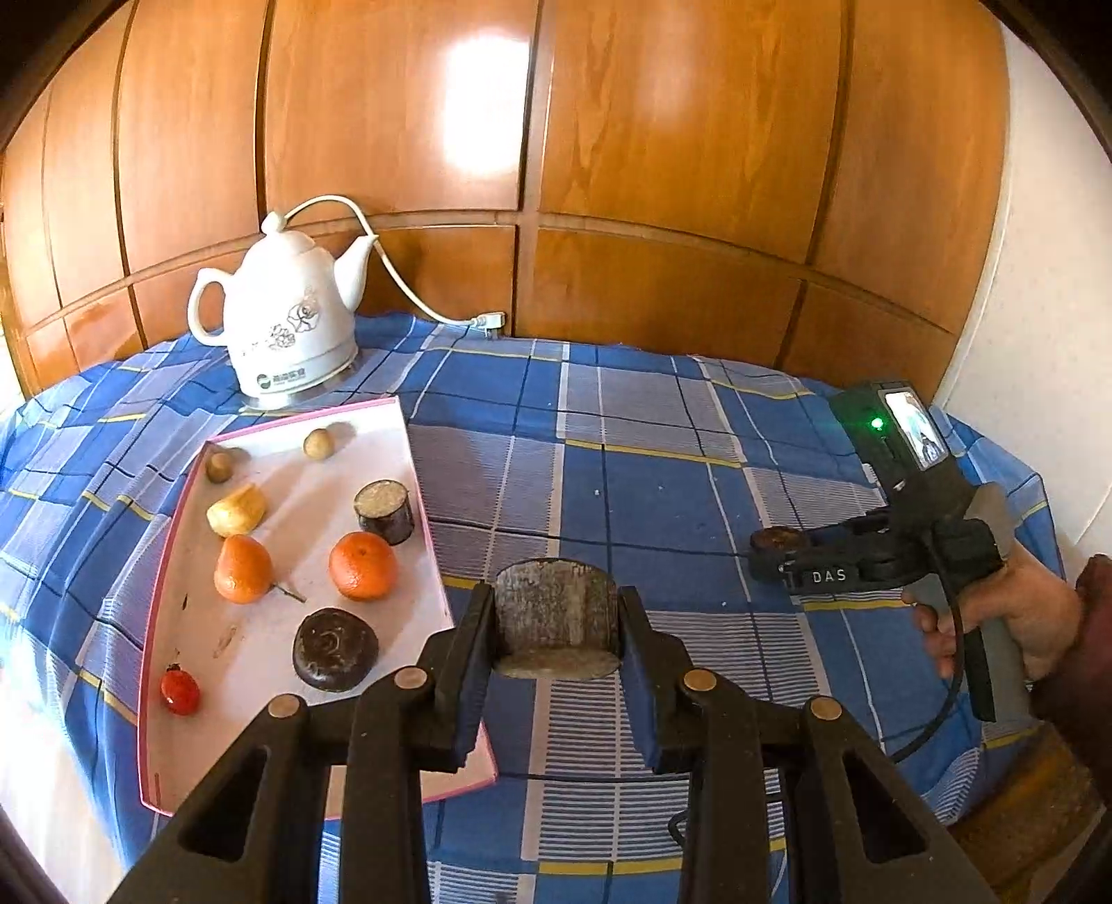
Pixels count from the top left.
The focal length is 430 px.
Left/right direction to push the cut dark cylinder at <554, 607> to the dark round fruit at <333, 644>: left.
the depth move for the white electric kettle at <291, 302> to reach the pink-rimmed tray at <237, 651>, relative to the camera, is closer
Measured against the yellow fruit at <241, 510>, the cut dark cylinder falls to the right in the image.
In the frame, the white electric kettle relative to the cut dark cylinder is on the left.
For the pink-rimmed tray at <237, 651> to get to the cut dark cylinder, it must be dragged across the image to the right.
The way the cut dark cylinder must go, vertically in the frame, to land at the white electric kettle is up.
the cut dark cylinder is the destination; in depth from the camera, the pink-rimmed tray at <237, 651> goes closer
